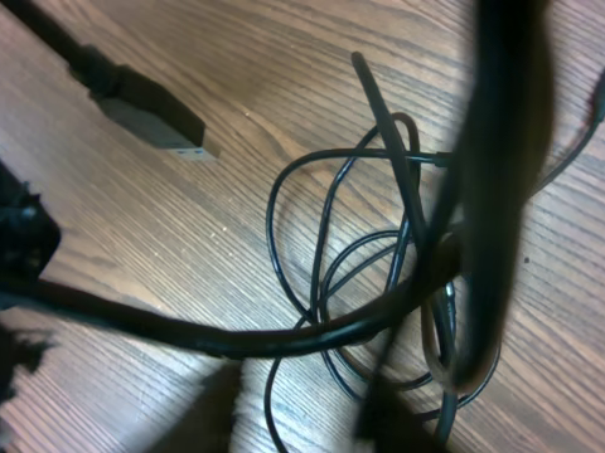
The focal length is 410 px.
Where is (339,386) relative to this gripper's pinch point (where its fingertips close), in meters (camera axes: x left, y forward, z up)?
(-0.026, 0.202, -0.083)

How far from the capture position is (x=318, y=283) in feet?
0.977

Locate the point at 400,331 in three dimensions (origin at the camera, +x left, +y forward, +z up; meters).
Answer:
(-0.069, 0.287, -0.074)

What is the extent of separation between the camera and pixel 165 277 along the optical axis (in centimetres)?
32.6

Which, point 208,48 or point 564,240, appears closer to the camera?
point 564,240

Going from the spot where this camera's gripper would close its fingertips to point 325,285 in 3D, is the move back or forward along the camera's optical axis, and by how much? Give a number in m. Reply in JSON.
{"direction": "forward", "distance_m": 0.201}

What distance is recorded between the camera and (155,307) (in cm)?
32.9

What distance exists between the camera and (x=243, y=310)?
31.2cm

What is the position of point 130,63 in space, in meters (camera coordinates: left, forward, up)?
(0.138, 0.328, 0.131)

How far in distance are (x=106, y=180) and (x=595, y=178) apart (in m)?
0.357

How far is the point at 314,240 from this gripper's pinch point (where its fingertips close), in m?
0.205

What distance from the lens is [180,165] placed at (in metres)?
0.321

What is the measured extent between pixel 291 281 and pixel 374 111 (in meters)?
0.136

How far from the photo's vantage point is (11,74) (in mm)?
354

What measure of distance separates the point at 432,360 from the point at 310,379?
89mm

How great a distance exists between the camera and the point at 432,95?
27.7cm

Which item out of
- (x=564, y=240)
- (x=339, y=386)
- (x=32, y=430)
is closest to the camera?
(x=564, y=240)

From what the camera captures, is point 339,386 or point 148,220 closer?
point 339,386

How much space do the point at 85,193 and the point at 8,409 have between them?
0.209 m

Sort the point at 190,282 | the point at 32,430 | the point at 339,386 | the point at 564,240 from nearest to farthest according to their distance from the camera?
the point at 564,240 → the point at 339,386 → the point at 190,282 → the point at 32,430

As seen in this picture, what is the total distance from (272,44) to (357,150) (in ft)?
0.334

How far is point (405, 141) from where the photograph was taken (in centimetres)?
28.2

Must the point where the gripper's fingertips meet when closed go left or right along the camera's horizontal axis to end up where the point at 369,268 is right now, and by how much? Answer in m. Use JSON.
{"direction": "right", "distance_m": 0.047}

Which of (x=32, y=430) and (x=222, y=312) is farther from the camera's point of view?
(x=32, y=430)

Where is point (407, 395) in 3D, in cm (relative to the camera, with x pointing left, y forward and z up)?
(-7.4, 28.7, -11.9)

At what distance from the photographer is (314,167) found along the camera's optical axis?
297 millimetres

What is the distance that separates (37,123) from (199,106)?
15.2 cm
